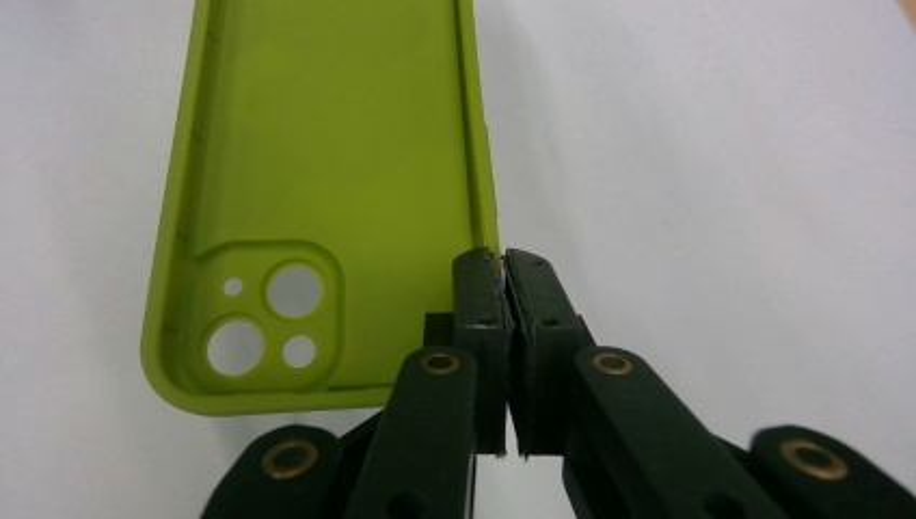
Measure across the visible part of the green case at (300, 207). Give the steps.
Physical size: about 6.4 cm
Edges: (163, 207), (493, 207)
Size in the image = 493 - 163 = 330 px
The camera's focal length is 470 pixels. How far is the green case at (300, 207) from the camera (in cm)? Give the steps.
Depth = focal length * physical size / size in the image = 470 * 6.4 / 330 = 9.1 cm
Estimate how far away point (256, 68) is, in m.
0.112
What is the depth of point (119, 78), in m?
0.169
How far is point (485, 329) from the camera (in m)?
0.074
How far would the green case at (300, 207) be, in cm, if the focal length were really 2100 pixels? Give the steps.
Depth = focal length * physical size / size in the image = 2100 * 6.4 / 330 = 40.7 cm
